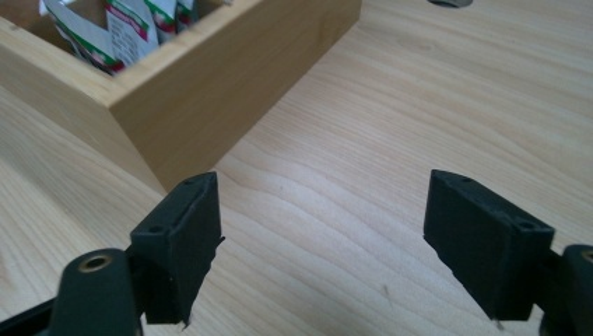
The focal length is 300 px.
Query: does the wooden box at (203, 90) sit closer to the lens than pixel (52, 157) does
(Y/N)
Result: Y
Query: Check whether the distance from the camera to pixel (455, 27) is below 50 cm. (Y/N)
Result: Y
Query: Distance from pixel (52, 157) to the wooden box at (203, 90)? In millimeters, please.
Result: Approximately 120 mm.
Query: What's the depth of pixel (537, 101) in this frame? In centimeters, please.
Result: Close to 21.7 cm.
